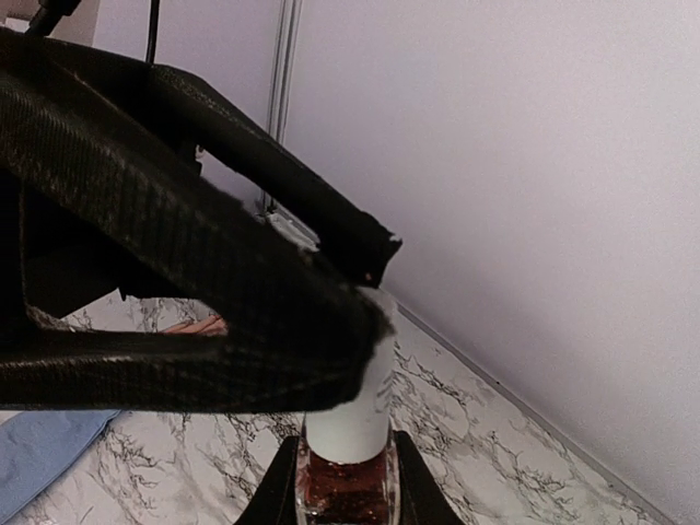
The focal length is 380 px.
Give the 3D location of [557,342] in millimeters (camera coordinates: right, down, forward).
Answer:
(324, 124, 491)

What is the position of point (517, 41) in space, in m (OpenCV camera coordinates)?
(0.233, -0.287, 0.401)

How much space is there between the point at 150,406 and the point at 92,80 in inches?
2.75

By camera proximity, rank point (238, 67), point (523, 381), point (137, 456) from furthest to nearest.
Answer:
point (238, 67), point (523, 381), point (137, 456)

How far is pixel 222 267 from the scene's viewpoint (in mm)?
41

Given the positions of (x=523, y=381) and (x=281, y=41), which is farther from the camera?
(x=281, y=41)

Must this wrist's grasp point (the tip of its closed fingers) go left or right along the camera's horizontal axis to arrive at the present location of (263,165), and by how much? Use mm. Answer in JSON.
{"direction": "left", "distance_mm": 19}

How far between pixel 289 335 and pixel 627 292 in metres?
0.518

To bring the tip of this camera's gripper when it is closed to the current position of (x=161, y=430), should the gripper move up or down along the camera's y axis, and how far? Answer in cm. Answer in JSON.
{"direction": "down", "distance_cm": 16.7}

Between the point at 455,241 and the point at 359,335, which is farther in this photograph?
the point at 455,241

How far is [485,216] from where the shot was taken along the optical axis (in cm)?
52.7

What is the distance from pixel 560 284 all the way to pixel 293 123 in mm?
610

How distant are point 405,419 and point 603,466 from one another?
35.5 centimetres

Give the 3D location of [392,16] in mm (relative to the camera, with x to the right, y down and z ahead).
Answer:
(84, -393, 522)

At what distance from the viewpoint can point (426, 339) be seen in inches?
24.51

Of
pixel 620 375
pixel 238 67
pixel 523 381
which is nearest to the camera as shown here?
pixel 620 375

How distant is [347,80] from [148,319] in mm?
538

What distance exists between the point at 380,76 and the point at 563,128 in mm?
316

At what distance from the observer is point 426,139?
0.560m

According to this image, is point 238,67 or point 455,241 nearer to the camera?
point 455,241

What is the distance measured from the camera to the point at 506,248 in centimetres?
51.6

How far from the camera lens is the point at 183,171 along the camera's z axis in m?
0.040

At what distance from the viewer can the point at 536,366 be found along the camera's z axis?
0.526m

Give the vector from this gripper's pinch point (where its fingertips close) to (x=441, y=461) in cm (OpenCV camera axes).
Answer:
(13.5, 21.9, 35.3)

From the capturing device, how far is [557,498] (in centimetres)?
40.2

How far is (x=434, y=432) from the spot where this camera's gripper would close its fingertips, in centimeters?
45.2

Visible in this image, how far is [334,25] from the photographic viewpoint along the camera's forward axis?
610 millimetres
